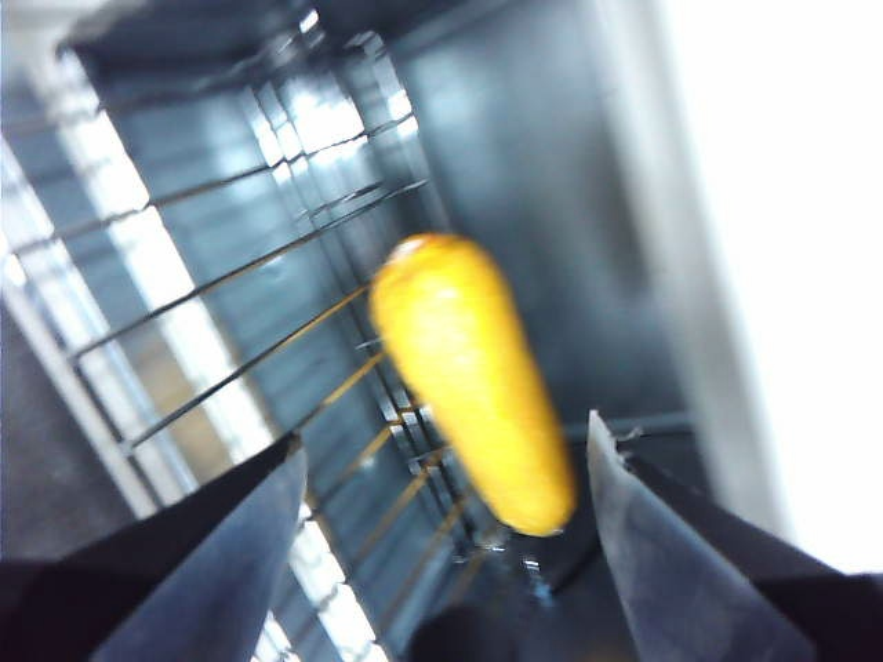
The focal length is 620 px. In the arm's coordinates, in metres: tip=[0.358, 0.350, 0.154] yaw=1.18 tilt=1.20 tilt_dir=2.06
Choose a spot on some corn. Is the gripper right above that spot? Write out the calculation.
Corn: at (468, 379)
Going straight down, the gripper lands at: (68, 500)
Gap right in the image ~ 0.063 m
Gap up in the image ~ 0.041 m
Image right, in the arm's axes = (cos(yaw), sin(yaw)) = (cos(1.18), sin(1.18)) = (0.381, 0.925)
Image up, in the arm's axes = (-sin(yaw), cos(yaw)) = (-0.925, 0.381)
Move = gap right * image right + gap up * image up = 0.063 * (0.381, 0.925) + 0.041 * (-0.925, 0.381) = (-0.014, 0.074) m
Target = tip + move = (0.358, 0.350) + (-0.014, 0.074) = (0.344, 0.424) m
Length of the move = sqrt((-0.014)**2 + 0.074**2) = 0.075 m
Lined up (within 0.02 m)? 0.075 >= 0.02, so no
